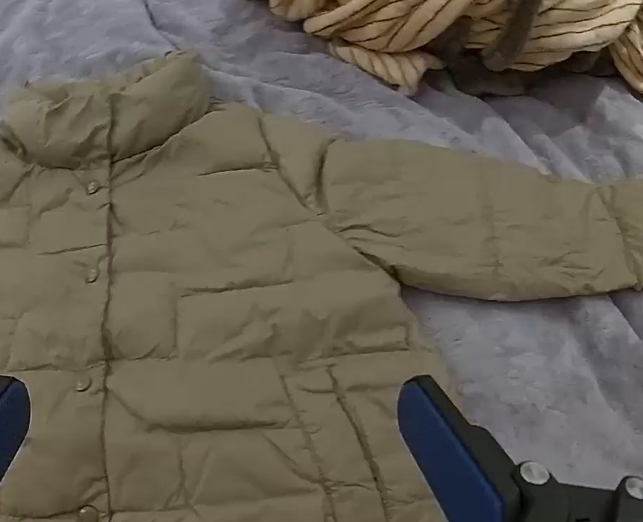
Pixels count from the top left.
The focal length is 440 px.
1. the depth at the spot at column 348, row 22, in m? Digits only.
0.471
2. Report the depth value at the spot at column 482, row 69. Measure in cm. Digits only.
49.6
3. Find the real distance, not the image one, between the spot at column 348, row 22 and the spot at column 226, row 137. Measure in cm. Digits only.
22.2
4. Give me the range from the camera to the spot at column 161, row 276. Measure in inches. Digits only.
13.6
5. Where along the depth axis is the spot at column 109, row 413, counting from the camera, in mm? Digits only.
275
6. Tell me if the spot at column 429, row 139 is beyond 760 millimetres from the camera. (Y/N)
N
